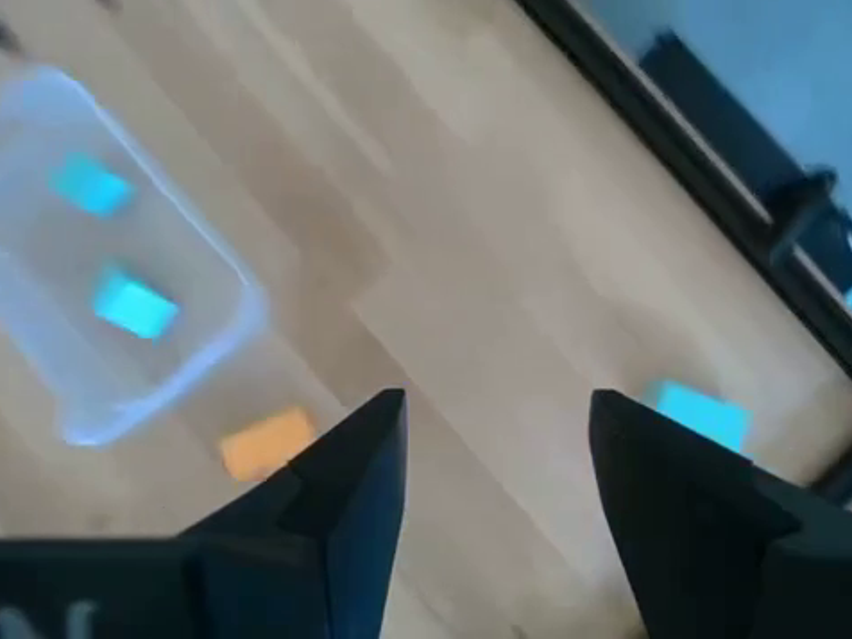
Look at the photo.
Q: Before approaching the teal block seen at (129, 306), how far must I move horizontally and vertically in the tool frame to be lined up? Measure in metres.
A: Left 0.220 m, then down 0.077 m
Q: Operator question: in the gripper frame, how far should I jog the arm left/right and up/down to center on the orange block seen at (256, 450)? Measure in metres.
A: Left 0.136 m, then down 0.173 m
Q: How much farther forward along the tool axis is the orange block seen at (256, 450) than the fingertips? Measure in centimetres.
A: 24.3 cm
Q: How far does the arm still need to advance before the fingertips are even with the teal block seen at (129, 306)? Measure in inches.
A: 10.6 in
